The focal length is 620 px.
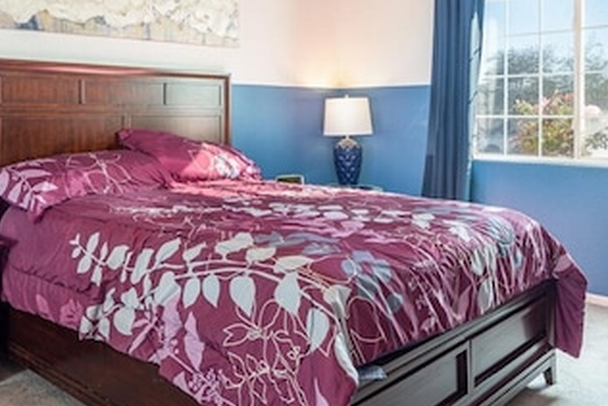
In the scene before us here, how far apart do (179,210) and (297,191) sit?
0.94 metres

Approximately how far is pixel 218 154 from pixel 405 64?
1.92 metres

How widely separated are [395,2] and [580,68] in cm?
149

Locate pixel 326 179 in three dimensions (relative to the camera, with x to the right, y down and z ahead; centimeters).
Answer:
(18, -20, 524)

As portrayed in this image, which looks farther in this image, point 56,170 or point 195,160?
point 195,160

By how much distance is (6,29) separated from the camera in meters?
3.19

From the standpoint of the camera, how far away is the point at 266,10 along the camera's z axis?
465 cm

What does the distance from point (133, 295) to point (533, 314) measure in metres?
1.71

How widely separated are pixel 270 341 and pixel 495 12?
147 inches

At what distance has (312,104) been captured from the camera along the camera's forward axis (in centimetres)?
512

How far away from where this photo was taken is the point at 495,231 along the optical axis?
2.48 meters

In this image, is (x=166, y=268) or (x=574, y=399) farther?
(x=574, y=399)

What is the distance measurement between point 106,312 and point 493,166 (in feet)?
10.5

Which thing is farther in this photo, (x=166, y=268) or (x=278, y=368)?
(x=166, y=268)

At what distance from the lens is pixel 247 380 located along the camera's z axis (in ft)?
5.69

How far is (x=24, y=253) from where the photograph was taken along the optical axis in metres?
2.79

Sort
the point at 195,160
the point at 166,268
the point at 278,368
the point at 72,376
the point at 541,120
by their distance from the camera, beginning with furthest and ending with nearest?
the point at 541,120
the point at 195,160
the point at 72,376
the point at 166,268
the point at 278,368

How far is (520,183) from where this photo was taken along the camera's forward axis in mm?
4458

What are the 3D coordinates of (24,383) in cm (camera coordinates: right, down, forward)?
(-130, 84, 284)

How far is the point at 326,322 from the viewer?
1606 millimetres

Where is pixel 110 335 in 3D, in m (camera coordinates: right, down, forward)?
(-0.70, 0.48, 2.22)

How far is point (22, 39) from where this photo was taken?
129 inches

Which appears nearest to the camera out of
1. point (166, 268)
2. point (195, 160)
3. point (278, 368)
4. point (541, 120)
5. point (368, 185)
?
point (278, 368)
